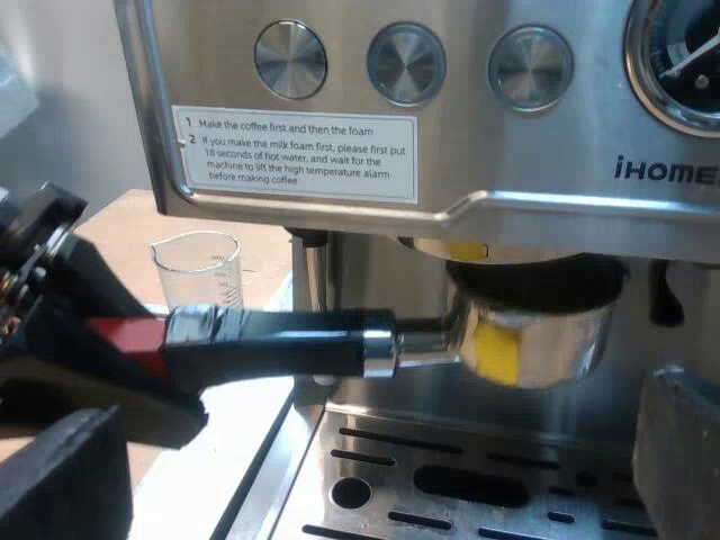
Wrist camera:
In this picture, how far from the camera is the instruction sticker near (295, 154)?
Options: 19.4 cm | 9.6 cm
19.4 cm
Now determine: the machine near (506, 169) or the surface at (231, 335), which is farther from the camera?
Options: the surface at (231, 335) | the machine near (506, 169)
the surface at (231, 335)
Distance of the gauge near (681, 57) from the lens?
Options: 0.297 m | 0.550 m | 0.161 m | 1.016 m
0.161 m
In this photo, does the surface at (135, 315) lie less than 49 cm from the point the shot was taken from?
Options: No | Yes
Yes
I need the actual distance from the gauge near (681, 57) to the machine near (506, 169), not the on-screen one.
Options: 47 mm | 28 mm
47 mm
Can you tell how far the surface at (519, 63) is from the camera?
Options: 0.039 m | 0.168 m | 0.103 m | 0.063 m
0.168 m
